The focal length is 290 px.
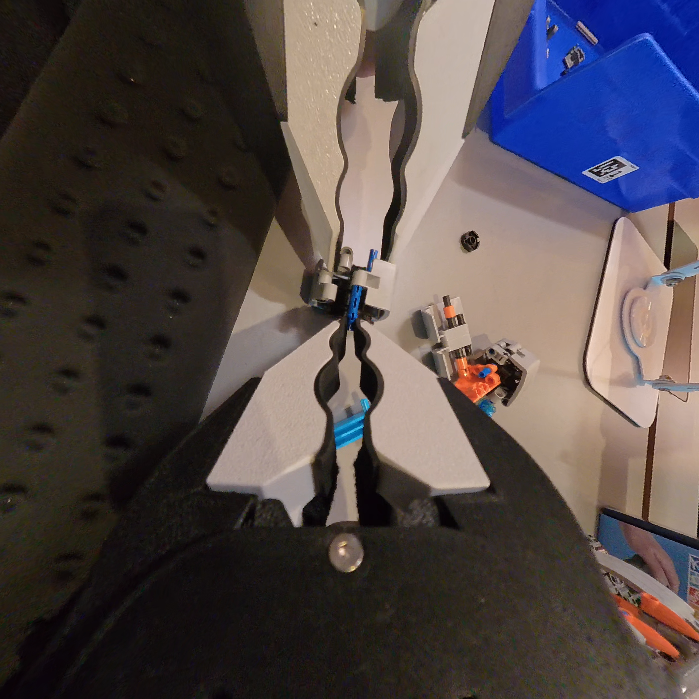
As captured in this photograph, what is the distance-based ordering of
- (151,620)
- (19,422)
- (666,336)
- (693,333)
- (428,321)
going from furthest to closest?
(693,333) > (666,336) > (428,321) > (19,422) > (151,620)

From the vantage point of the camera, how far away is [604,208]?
1.128ft

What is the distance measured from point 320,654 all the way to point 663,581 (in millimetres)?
387

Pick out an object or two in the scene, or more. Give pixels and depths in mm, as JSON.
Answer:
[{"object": "blue bin", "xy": [605, 113], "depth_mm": 220}]

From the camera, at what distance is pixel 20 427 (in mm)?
106

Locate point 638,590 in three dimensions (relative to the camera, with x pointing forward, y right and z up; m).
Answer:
(0.176, 0.173, -0.145)

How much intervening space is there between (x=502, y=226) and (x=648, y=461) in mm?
358

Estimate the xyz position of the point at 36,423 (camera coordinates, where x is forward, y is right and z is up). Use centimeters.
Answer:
(10.8, -11.5, -2.7)

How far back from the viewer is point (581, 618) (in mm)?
45

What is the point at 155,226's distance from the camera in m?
0.127

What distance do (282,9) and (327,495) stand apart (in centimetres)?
21.1

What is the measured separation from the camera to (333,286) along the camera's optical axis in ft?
0.487

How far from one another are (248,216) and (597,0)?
45.8 centimetres

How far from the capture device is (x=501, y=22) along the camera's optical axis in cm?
9.8

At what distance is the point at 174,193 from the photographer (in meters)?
0.131

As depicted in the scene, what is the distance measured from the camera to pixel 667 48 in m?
0.348

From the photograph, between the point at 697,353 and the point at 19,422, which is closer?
the point at 19,422

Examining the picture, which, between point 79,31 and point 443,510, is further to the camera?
point 79,31
